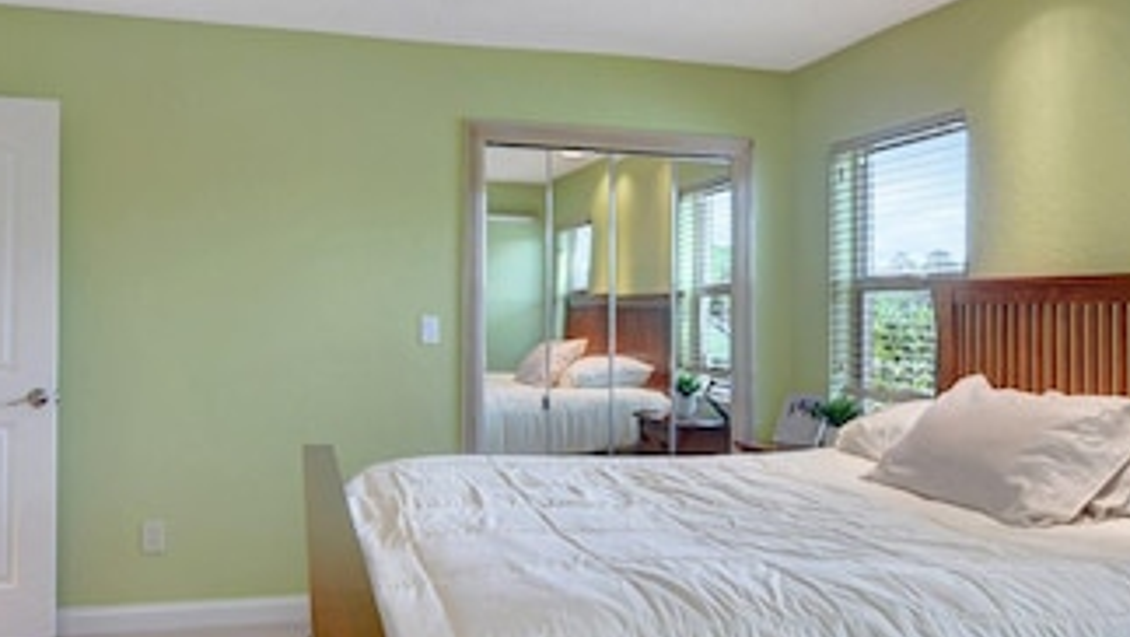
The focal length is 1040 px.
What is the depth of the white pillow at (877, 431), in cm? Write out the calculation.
Opposite edges: (866, 460), (929, 399)
Real size ≈ 27.8 cm
Size in pixels = √((929 - 866)² + (460 - 399)²) = 88 px
Distance from the camera = focal length · real size / size in pixels = 1040 · 27.8 / 88 = 328.5 cm
